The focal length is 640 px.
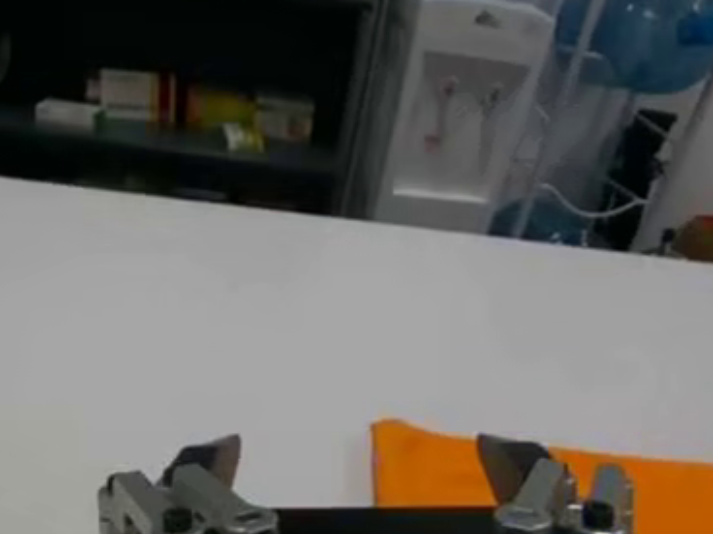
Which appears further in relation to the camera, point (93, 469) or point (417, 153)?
point (417, 153)

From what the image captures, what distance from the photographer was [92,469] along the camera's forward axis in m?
0.28

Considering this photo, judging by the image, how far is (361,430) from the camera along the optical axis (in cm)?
34.1

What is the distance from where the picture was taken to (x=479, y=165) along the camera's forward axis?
4.896ft

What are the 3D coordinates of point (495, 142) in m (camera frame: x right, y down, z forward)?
(0.310, -0.278, 1.467)

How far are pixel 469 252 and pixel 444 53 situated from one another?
890 mm

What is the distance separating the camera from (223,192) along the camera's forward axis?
1.70m

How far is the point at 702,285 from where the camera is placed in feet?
1.90

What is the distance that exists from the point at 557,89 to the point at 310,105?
592 millimetres

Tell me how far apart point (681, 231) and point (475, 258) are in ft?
5.92

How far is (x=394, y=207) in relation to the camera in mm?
1497

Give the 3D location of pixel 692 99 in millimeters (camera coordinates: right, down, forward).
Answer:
(943, -467, 1851)

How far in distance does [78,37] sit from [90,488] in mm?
1515

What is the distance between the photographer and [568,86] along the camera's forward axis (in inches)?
58.32

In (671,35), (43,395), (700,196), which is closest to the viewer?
(43,395)

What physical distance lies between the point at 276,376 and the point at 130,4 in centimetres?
142.1

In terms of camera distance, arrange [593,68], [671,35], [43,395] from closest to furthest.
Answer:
[43,395]
[671,35]
[593,68]

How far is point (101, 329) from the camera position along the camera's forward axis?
36.8 centimetres

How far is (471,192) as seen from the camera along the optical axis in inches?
59.96

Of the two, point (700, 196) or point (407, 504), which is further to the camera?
point (700, 196)

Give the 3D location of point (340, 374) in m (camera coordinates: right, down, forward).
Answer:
(-0.010, 0.064, 0.376)

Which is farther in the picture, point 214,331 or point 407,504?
point 214,331

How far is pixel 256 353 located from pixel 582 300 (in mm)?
274
